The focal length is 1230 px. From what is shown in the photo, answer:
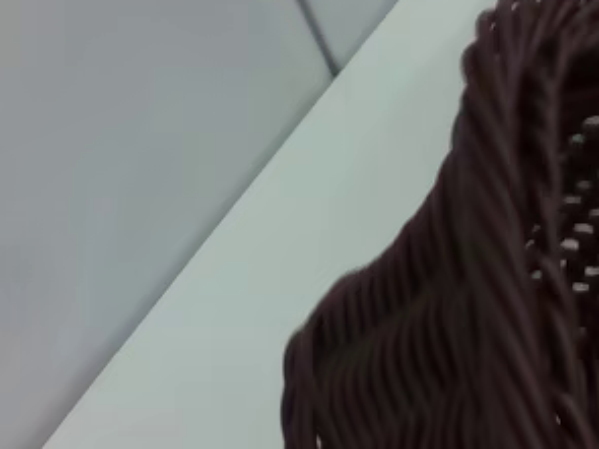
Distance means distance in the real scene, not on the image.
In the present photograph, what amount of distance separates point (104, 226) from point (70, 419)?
9.1 cm

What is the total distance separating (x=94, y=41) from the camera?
1.492 ft

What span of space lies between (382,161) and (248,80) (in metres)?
0.07

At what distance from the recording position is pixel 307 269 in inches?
20.72

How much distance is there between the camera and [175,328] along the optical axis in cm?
54.0

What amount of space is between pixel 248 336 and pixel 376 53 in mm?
154

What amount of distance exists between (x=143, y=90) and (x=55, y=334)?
11.0 cm

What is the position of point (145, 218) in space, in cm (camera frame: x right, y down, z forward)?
(-6.6, -0.3, 52.4)

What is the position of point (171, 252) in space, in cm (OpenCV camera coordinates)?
(-5.7, 1.3, 55.0)

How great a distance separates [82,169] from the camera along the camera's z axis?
479 mm

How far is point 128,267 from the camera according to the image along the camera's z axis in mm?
530

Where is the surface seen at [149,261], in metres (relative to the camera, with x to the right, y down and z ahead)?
(-0.066, 0.016, 0.540)

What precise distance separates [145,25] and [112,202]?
77 millimetres

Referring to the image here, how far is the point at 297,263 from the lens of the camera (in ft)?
1.74

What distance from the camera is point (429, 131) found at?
1.784 ft

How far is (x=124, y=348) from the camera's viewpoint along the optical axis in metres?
0.54

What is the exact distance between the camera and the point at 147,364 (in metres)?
0.54

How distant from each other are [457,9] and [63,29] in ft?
0.70
